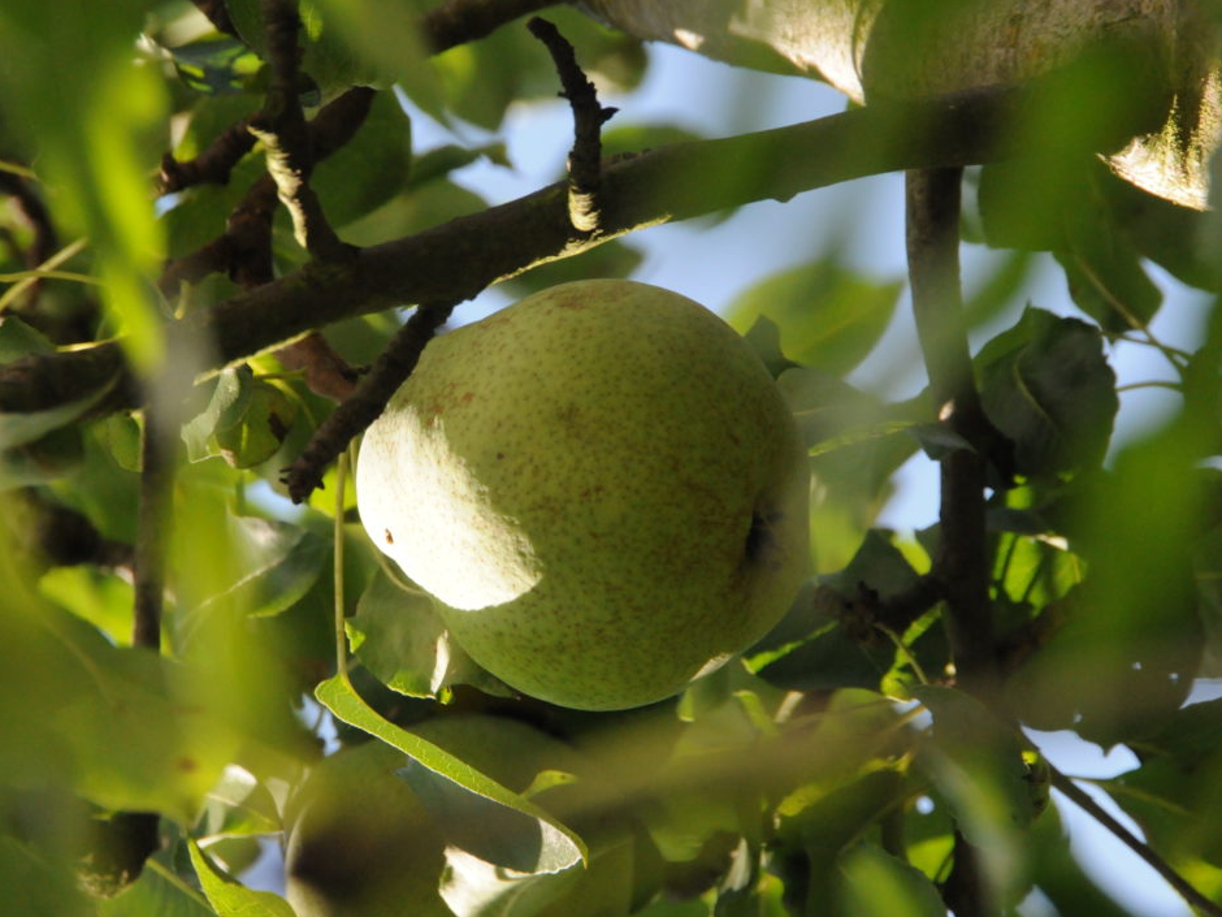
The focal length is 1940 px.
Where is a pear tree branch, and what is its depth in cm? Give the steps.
Location: (581, 126)
Opposite edges: (554, 25), (594, 230)
Span in pixels = √((594 − 554)² + (230 − 25)²) = 209 px
Actual span ≈ 3.4 cm
Distance = focal length × actual span / span in pixels = 1940 × 3.4 / 209 = 31.6 cm
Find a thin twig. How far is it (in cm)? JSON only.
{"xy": [293, 133], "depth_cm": 31.9}
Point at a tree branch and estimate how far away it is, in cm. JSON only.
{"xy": [544, 230], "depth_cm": 33.5}
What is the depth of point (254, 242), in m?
0.450
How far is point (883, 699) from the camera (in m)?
0.447
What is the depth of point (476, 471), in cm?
36.9
